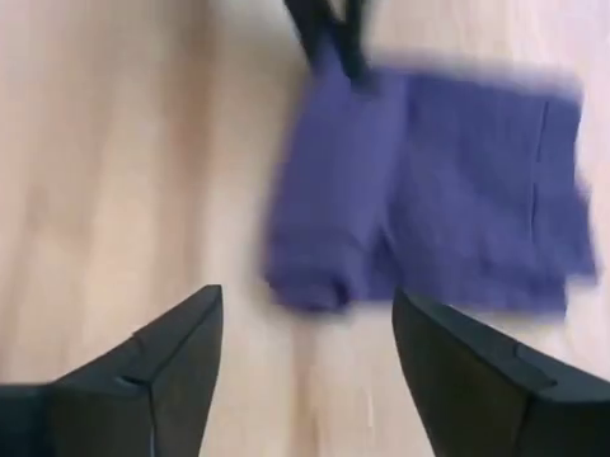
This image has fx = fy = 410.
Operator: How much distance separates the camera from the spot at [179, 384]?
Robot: 6.9 cm.
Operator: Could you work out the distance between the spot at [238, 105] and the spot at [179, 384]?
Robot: 14.1 cm.
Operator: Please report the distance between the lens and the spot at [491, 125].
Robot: 20.2 cm.
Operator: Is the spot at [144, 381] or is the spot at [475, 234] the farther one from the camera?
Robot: The spot at [475, 234].
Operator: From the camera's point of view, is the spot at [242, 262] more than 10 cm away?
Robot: Yep.
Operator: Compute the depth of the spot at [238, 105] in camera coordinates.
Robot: 18.4 cm.
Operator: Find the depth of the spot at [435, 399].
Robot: 8.6 cm.
